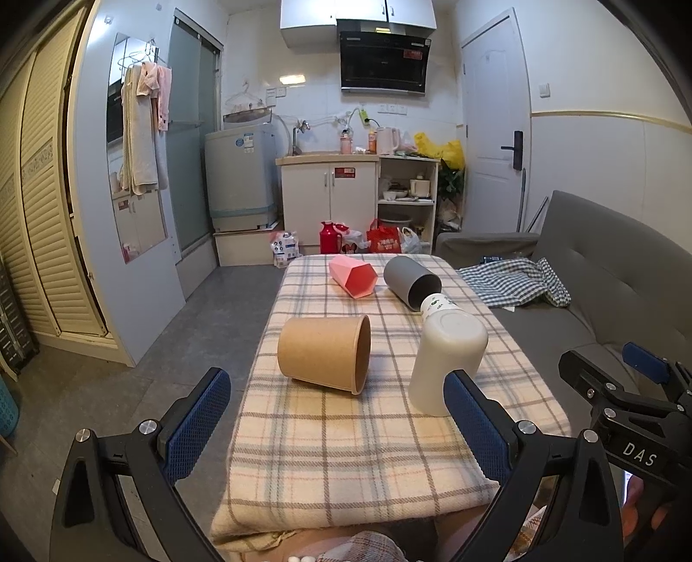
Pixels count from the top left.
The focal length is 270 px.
Distance of the brown paper cup at (328, 352) from the lens?
a. 1.200 m
b. 0.724 m
c. 0.436 m
d. 0.263 m
d

Give me the width of the brown paper cup at (328, 352), please.
a. 0.049 m
b. 0.110 m
c. 0.165 m
d. 0.073 m
d

how wide the pink hexagonal cup at (357, 276) is?
a. 0.106 m
b. 0.060 m
c. 0.034 m
d. 0.019 m
b

Length of the pink hexagonal cup at (357, 276) (longest side)?
a. 0.102 m
b. 0.214 m
c. 0.049 m
a

Between the pink hexagonal cup at (357, 276) and the washing machine, what's closest to the camera?
a. the pink hexagonal cup
b. the washing machine
a

Which one is closer to the lens, the grey cup at (407, 278) or the white cup at (436, 303), in this image?
a. the white cup
b. the grey cup
a

